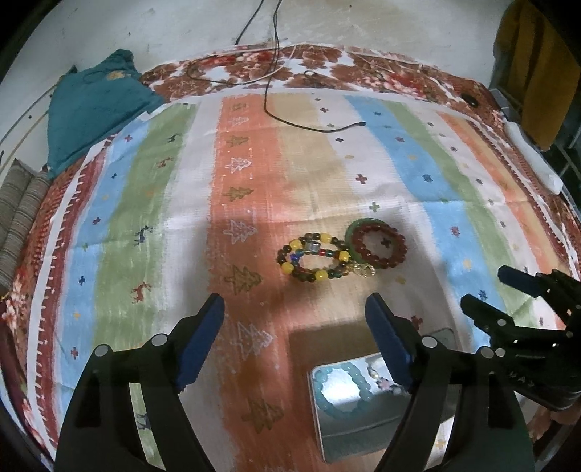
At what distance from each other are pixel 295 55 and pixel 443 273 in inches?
31.91

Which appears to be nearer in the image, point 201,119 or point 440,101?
point 201,119

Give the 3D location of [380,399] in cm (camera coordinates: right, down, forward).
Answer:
(9.1, 17.0, 18.0)

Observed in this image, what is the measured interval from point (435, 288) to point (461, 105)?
877mm

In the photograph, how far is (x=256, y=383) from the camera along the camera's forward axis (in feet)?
0.60

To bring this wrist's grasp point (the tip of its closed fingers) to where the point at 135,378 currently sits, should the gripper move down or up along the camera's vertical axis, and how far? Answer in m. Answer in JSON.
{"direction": "down", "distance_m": 0.017}

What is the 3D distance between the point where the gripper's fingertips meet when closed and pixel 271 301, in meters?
0.11

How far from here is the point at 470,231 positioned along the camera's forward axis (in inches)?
11.79

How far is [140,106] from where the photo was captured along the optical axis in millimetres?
433

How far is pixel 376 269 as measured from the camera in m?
0.26

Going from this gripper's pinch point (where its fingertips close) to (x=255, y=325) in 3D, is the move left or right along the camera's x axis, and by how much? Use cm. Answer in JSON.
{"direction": "left", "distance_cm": 4.0}

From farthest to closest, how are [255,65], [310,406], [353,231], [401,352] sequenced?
[255,65], [353,231], [310,406], [401,352]

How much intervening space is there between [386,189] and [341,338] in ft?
0.77

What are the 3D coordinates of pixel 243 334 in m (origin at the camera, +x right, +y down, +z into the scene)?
(-0.052, 0.097, 0.209)

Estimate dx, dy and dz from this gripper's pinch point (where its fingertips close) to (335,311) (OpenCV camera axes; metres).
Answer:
(0.045, 0.044, 0.104)

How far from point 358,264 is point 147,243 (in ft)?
0.92

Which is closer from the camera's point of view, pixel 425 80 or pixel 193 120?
pixel 193 120

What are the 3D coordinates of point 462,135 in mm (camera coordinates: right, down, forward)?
(523, -323, 489)

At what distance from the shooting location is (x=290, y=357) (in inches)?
8.01

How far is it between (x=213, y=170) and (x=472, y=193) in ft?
1.65

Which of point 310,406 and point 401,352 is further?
point 310,406

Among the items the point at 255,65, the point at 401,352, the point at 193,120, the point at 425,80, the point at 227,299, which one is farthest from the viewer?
the point at 425,80

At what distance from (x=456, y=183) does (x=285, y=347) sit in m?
0.43

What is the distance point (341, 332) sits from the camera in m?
0.22

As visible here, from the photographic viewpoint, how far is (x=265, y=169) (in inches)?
13.31

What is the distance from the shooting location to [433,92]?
0.60m

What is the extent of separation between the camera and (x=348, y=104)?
475 mm
